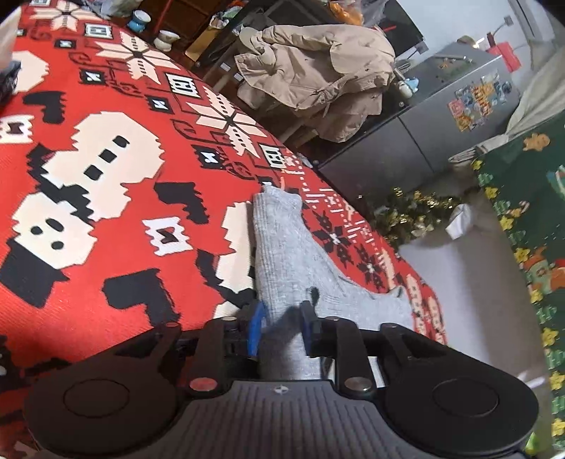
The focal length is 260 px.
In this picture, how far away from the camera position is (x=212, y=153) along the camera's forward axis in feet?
0.679

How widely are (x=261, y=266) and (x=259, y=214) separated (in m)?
0.041

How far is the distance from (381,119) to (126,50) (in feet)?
4.629

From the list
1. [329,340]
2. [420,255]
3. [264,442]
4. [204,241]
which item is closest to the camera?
[264,442]

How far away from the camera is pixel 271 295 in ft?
0.554

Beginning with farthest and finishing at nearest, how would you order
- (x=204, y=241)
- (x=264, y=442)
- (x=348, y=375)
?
(x=204, y=241)
(x=348, y=375)
(x=264, y=442)

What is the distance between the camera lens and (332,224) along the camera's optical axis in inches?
12.42

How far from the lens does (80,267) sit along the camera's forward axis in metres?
0.100

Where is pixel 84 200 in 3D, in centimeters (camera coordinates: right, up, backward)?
(-10.8, 2.5, -11.2)

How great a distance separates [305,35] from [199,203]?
0.893 metres

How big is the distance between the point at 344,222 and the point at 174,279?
0.254 m

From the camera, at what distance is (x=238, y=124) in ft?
0.850

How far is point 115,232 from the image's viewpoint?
122mm

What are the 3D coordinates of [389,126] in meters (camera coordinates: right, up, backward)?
(0.593, 0.672, -1.272)

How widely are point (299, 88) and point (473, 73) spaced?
108.5 centimetres

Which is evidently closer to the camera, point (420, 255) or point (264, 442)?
point (264, 442)

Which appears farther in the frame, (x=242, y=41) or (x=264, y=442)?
(x=242, y=41)

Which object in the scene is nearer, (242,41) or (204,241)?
(204,241)

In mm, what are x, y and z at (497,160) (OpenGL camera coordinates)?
(1114, 450, -968)

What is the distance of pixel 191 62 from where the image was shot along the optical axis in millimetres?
1157

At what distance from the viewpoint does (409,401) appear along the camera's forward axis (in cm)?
4.9

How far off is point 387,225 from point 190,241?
4.692 feet

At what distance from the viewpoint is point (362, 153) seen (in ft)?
4.706
